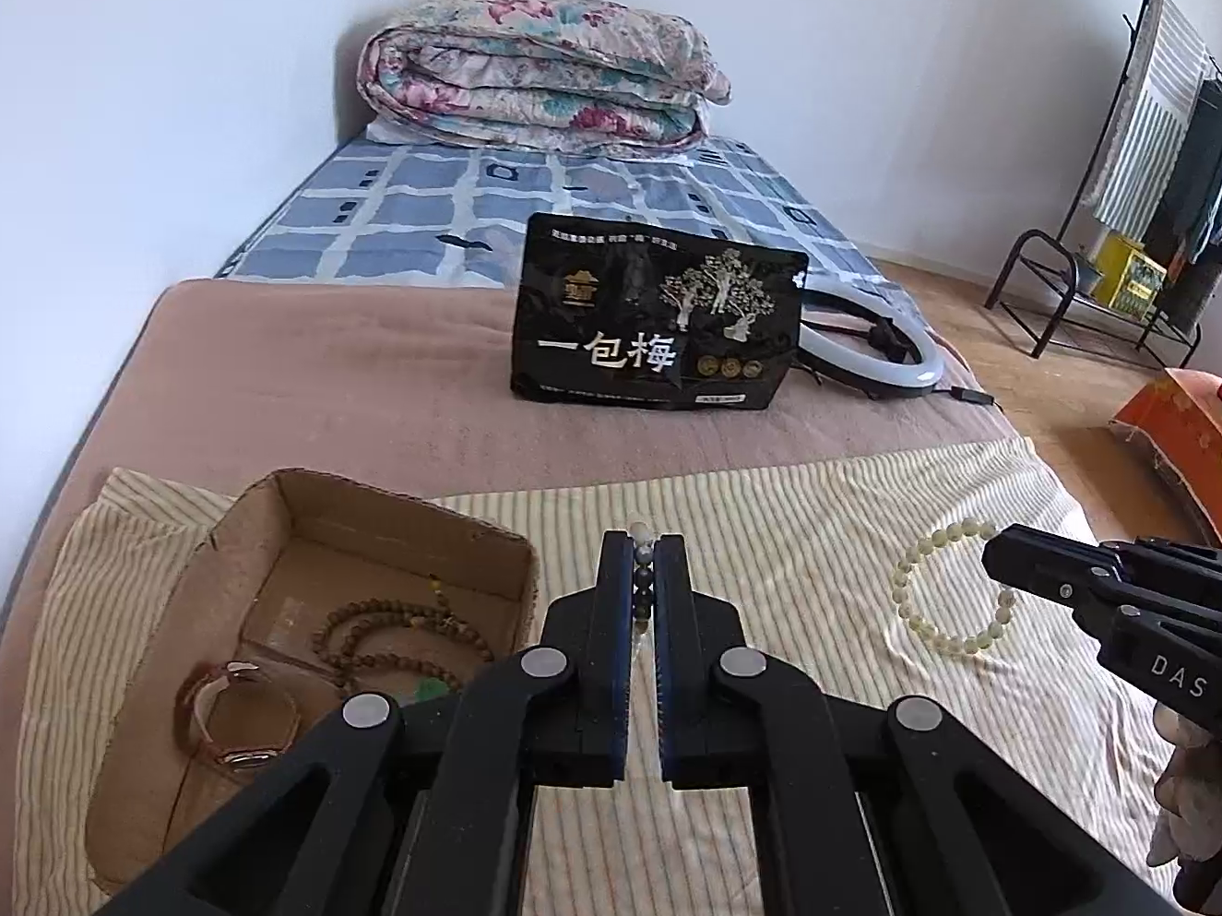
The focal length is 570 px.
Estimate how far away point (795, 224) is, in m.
1.028
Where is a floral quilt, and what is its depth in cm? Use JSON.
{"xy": [516, 71], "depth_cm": 93.8}
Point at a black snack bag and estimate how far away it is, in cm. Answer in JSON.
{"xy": [628, 313], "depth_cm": 44.1}
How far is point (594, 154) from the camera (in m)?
1.082
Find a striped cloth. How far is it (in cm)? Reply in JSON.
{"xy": [664, 866], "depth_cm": 21.3}
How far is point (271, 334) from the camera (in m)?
0.445
